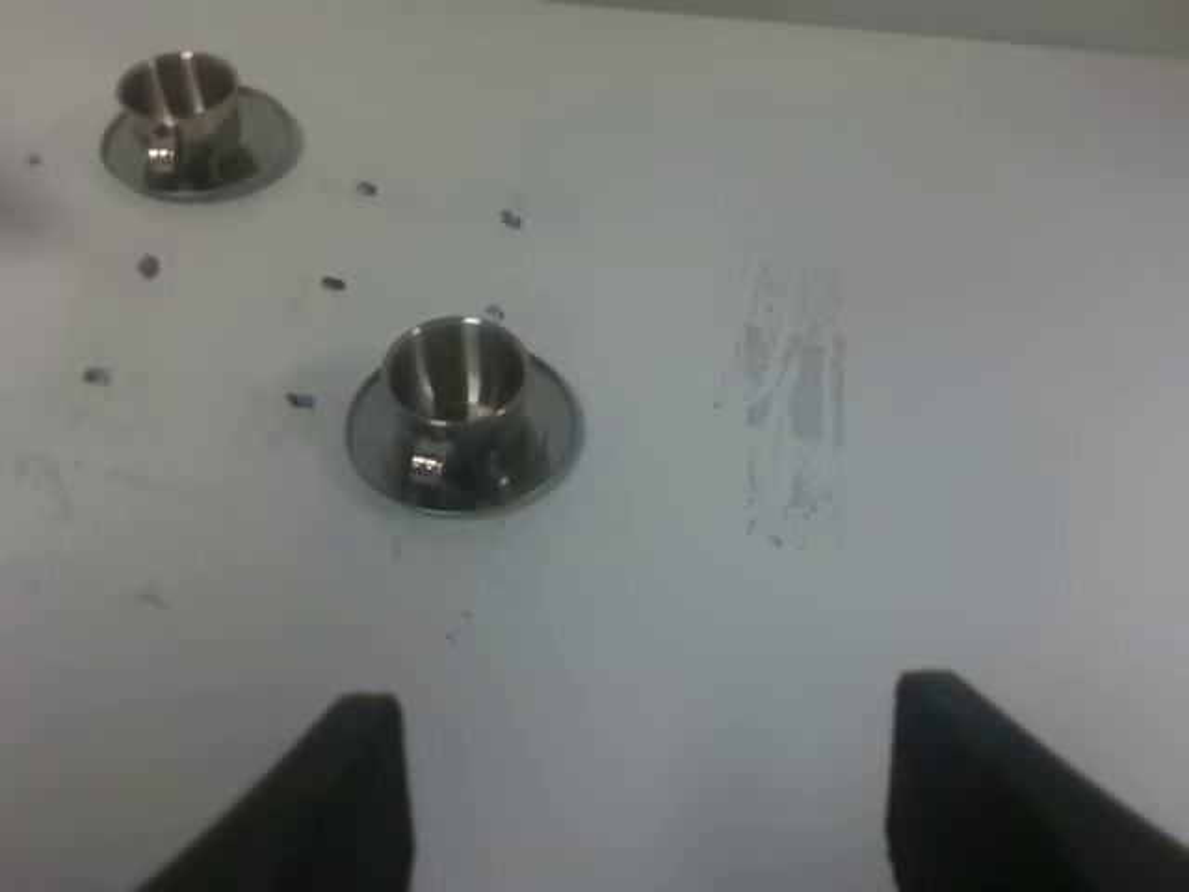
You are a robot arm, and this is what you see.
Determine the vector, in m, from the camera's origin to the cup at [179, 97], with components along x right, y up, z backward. (-0.209, 0.181, -0.575)
